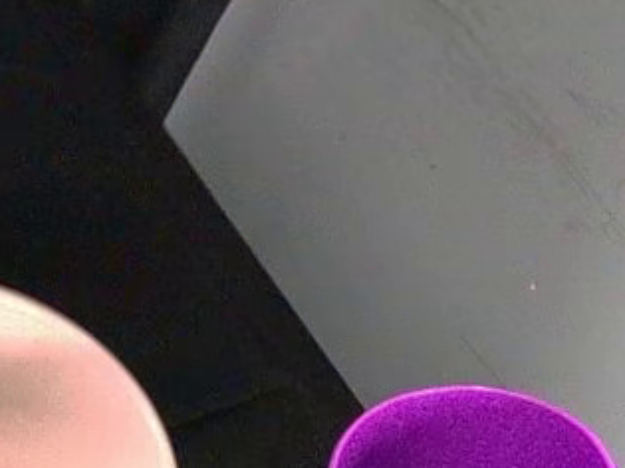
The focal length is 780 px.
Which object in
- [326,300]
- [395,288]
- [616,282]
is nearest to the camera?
[616,282]

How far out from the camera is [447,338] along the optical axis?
0.791 m

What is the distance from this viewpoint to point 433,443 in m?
0.160

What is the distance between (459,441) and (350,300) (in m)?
0.698

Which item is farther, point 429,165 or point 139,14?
point 139,14

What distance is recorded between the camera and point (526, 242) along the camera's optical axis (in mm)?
737

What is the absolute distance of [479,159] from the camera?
2.501 ft

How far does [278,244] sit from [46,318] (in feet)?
2.077

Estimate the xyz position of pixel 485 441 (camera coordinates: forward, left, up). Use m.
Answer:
(0.159, -0.036, -0.043)

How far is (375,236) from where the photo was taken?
2.738 ft

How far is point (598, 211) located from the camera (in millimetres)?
696

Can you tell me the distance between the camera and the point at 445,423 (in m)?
0.159

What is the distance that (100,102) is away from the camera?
56.4cm

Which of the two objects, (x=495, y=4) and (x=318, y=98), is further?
(x=318, y=98)

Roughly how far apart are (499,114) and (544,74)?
5.8cm

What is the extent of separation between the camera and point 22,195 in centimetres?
45.2

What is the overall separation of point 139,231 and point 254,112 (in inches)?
18.10

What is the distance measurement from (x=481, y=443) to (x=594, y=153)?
23.42 inches

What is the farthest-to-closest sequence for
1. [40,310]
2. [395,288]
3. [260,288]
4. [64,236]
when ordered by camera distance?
[395,288]
[260,288]
[64,236]
[40,310]

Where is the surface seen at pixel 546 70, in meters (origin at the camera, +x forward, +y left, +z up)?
(0.720, -0.223, 0.156)

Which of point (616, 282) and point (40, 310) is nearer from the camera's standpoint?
point (40, 310)

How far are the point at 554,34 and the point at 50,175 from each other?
47.5 cm

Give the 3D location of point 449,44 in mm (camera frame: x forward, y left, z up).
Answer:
(777, -139, 192)
